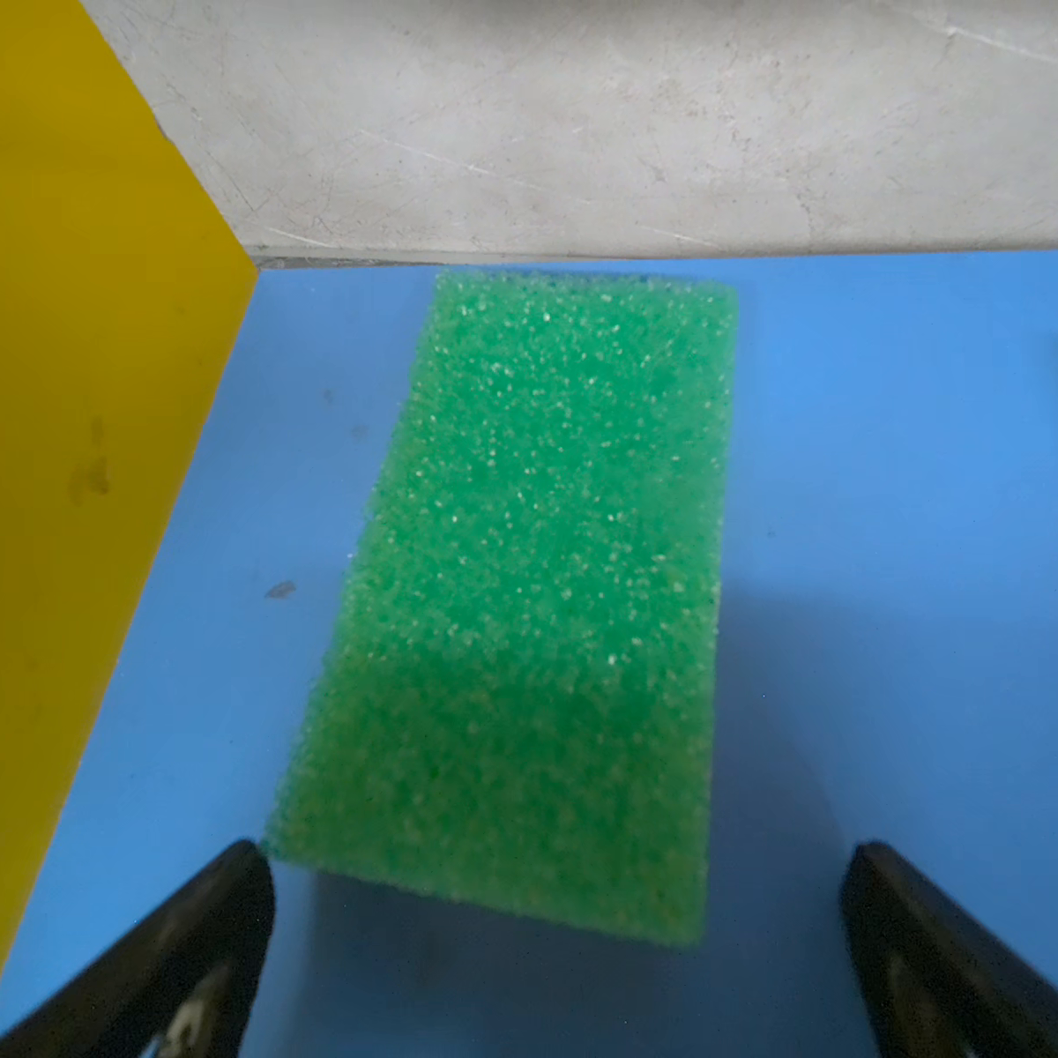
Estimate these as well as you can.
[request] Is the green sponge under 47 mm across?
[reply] no
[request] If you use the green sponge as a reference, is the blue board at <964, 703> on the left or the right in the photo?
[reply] right
